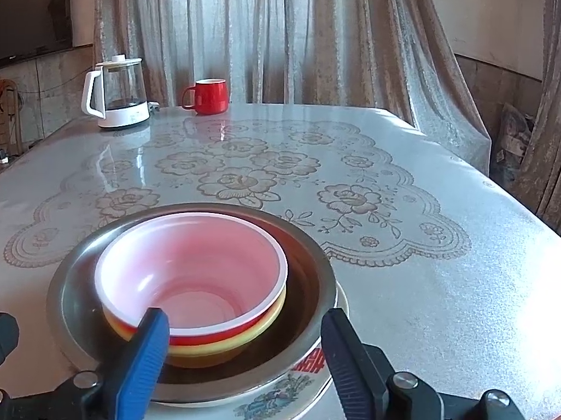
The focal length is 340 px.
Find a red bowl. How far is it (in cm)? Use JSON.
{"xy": [192, 275], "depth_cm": 25.0}
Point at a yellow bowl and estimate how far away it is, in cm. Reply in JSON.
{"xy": [235, 340], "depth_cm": 16.4}
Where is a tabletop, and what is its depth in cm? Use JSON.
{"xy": [471, 281], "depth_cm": 28.6}
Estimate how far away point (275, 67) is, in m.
1.851
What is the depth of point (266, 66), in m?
1.850
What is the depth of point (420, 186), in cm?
47.8
